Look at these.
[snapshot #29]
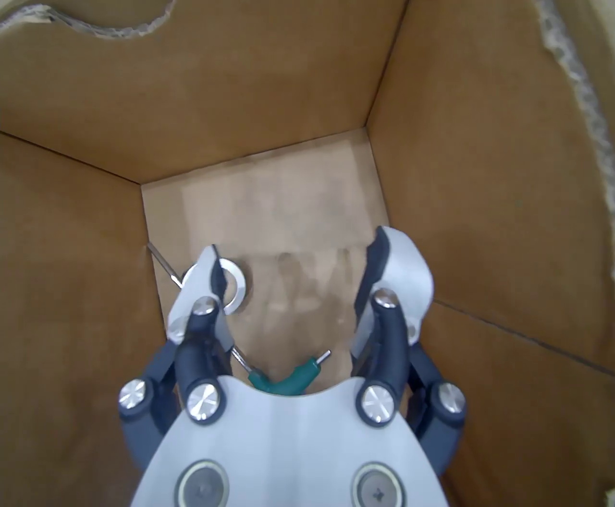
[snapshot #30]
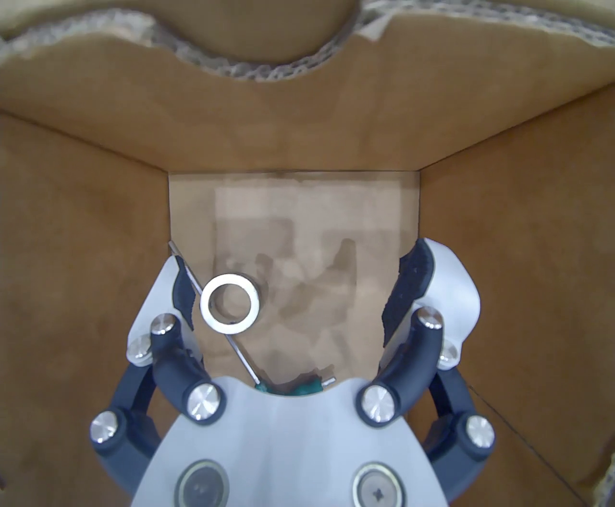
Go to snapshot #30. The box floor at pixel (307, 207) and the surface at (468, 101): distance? 13cm.
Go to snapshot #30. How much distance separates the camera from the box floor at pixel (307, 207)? 20cm.
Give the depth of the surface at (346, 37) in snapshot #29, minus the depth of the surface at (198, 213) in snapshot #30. -9cm.
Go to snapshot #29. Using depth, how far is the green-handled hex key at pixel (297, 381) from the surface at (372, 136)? 21cm.
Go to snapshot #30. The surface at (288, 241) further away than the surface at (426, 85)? Yes.
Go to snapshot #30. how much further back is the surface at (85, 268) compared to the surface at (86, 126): 2cm.
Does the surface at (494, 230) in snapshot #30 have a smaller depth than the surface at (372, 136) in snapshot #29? Yes.
